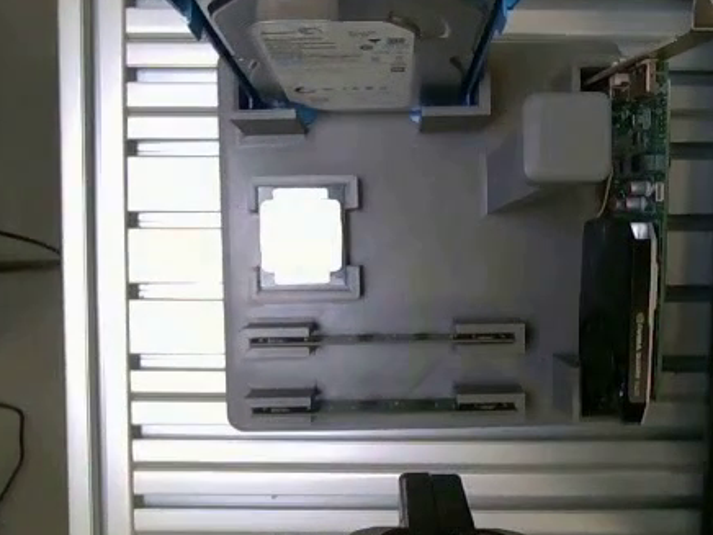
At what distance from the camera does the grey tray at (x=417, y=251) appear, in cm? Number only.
34.7

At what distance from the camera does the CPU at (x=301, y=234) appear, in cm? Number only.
33.8

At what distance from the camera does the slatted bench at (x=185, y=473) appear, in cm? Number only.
36.7

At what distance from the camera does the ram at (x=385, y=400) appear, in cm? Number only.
34.8

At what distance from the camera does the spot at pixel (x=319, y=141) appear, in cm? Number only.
35.0

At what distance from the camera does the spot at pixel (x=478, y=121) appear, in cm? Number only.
32.5

